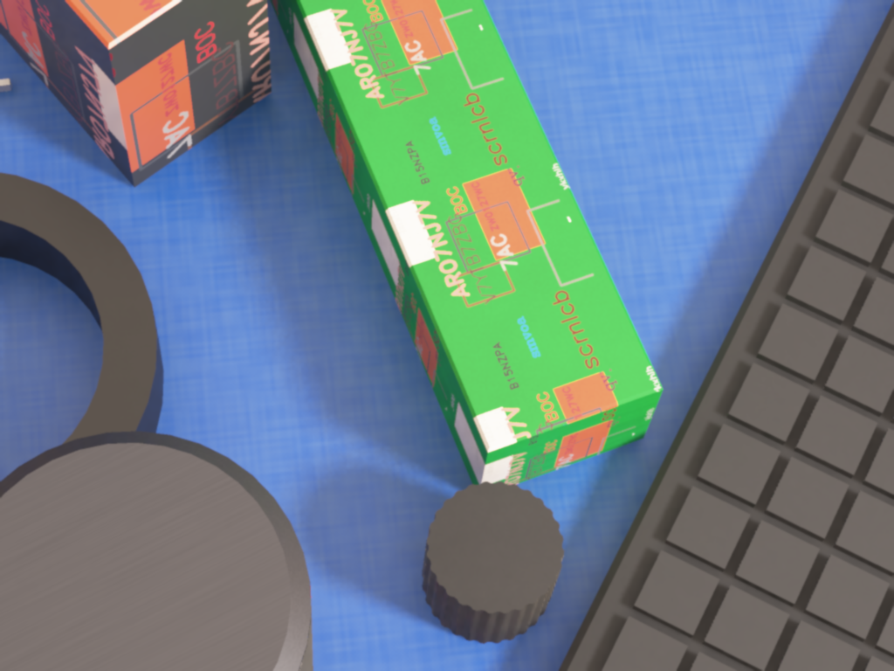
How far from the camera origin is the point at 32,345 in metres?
0.55

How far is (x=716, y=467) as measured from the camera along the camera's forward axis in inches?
20.81

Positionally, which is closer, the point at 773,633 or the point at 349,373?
the point at 773,633

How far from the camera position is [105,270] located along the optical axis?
0.53m

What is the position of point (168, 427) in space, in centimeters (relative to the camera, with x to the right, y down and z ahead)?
(-7.2, 2.4, 54.3)

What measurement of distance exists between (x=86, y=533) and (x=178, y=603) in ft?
0.08

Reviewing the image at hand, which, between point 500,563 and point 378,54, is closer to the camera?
point 500,563

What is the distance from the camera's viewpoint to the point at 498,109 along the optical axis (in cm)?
54.3

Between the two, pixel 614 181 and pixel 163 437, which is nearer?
pixel 163 437

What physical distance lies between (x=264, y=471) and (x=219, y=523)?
0.396 feet

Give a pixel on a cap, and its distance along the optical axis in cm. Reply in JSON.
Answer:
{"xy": [491, 562], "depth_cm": 50.4}

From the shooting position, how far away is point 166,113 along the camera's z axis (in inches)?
21.56

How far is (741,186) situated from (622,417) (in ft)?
0.30

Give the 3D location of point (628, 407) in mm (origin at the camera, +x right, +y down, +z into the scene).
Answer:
(45, 18, 518)

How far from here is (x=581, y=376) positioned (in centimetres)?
51.5

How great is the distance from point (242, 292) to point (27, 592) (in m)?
0.16

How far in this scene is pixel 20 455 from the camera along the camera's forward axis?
1.765 ft

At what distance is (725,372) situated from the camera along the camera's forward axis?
542 millimetres
